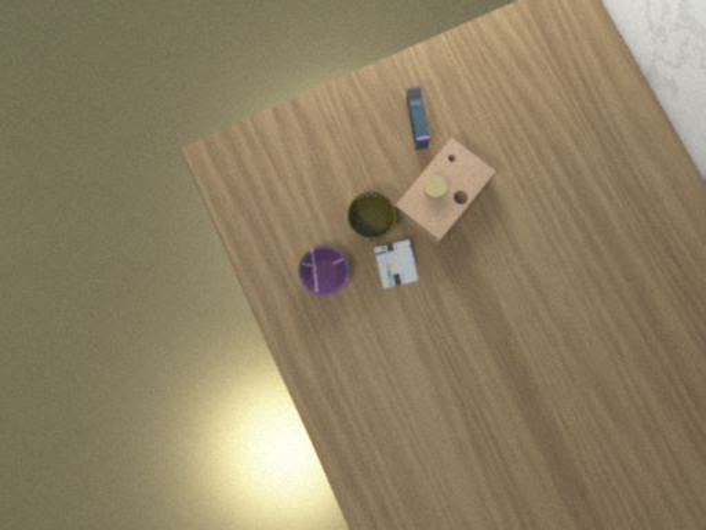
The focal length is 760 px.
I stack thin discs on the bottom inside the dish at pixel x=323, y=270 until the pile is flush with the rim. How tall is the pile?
Roughly 28 millimetres.
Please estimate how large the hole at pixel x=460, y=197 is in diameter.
Roughly 22 millimetres.
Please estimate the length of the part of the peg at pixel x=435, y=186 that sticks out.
Roughly 13 millimetres.
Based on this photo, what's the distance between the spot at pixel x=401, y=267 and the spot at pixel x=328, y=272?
Roughly 114 millimetres.
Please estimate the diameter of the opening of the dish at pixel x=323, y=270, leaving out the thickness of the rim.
Roughly 68 millimetres.
